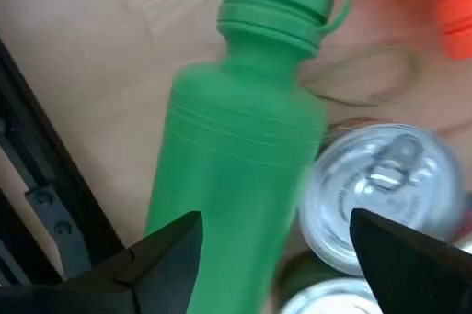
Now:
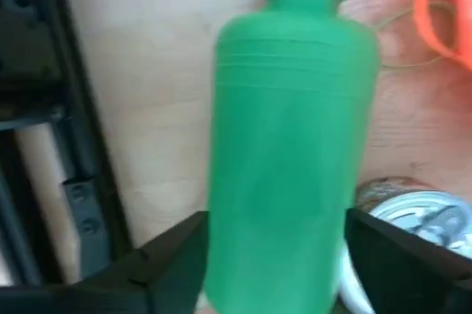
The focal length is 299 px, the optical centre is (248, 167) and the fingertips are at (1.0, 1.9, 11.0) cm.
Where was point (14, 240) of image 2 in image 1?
out of view
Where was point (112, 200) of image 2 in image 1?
[83, 201]
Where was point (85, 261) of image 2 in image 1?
[67, 262]
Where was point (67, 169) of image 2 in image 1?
[25, 179]
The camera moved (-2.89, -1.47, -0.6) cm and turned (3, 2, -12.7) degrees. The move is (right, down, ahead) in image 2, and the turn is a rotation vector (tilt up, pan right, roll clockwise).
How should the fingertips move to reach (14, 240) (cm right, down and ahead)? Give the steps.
Same point in image 1: out of view, so can't triangulate
Depth ≈ 19.5 cm
Right of the camera ≈ -15.5 cm
Down from the camera ≈ 4.8 cm
Offset = (right, down, depth) − fingertips = (-15.5, 4.8, 19.5) − (1.0, 1.9, 11.0) = (-16.5, 2.9, 8.5) cm
Between the fingers? no
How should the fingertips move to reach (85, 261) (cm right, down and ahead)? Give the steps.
Same point in image 1: (67, 262)
Lens distortion: small
Corrected for the turn = (67, 262) rotated by (-3, -2, 12.7) degrees = (31, 237)
Parallax in x = 31 − 85 = -54 px
Pixels from centre = 31 − 248 = -217 px
Depth = (focal length × move right − pixels from centre × move ahead) / parallax = (299 × (-2.89) − (-217) × (-0.6)) / (-54) = (-864.11 − 130.2) / (-54) = -994.31 / (-54) = 18.4 cm
Right of the camera = (x − centre x) × depth / focal length = (85 − 248) × 18.4 / 299 = -10.0 cm
Down from the camera = (y − centre y) × depth / focal length = (261 − 167) × 18.4 / 299 = 5.8 cm
Offset = (right, down, depth) − fingertips = (-10.0, 5.8, 18.4) − (1.0, 1.9, 11.0) = (-11.0, 3.9, 7.4) cm
Between the fingers? no
